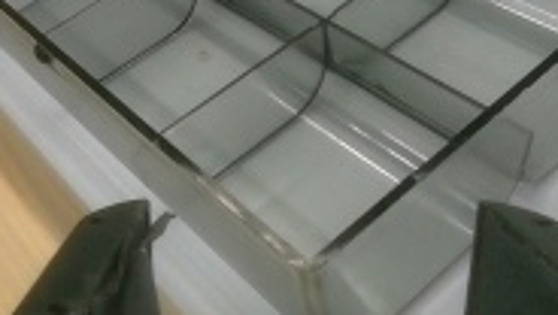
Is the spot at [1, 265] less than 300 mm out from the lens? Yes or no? Yes
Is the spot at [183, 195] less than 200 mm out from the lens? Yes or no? Yes
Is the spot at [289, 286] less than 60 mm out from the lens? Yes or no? No
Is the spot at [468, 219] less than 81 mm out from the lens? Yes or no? No
